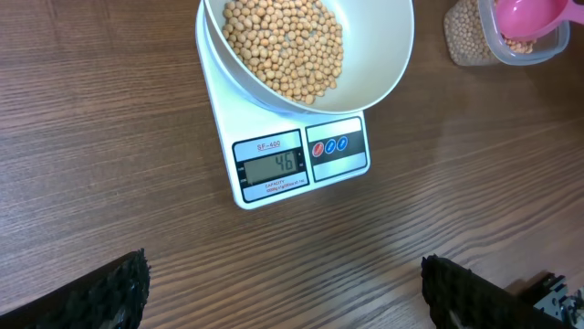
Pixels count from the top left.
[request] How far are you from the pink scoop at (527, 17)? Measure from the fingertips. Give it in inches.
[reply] Around 17.7 inches to the pink scoop at (527, 17).
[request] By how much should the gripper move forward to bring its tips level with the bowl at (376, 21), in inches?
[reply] I'd say 8.6 inches.
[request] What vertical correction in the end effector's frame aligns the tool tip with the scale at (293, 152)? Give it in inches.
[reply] The up/down offset of the scale at (293, 152) from the tool axis, in the gripper's own frame, is 1.5 inches down.
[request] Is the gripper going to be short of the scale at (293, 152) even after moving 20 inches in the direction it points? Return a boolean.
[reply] false
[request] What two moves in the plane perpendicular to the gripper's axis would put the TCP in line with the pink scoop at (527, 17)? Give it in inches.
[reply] You'd move 11.4 inches to the right and 3.0 inches up.
